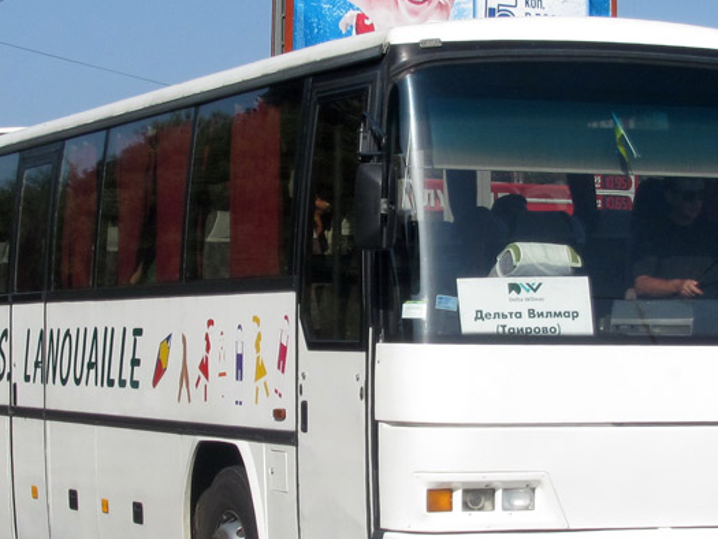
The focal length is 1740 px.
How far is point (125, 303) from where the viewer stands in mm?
10598

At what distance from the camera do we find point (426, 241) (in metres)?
7.35

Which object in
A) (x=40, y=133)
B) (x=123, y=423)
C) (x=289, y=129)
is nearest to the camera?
(x=289, y=129)

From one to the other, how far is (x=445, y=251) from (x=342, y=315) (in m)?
0.75

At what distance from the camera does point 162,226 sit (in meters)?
10.1

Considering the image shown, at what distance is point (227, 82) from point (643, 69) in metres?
2.61

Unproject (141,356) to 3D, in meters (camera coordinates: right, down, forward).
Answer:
(-1.27, 0.51, 10.29)

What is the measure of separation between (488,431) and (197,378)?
267cm

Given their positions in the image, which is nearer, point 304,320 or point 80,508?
point 304,320

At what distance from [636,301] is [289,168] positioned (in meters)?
2.02

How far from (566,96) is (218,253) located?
2.50 metres

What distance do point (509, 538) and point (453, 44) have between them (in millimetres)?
2149

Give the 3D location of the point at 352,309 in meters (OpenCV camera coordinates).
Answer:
(-0.03, 0.18, 7.80)

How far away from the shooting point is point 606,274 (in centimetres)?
750

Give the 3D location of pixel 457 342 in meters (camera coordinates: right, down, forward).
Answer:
(0.41, 0.30, 7.25)

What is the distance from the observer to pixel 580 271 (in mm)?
7466

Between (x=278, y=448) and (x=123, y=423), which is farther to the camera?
(x=123, y=423)

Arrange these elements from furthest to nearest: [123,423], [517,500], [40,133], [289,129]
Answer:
[40,133], [123,423], [289,129], [517,500]

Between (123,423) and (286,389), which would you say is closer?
(286,389)

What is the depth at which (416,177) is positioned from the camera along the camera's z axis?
7.43 meters

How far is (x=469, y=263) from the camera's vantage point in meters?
7.36

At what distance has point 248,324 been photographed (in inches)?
351

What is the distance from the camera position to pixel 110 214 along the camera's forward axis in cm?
1093
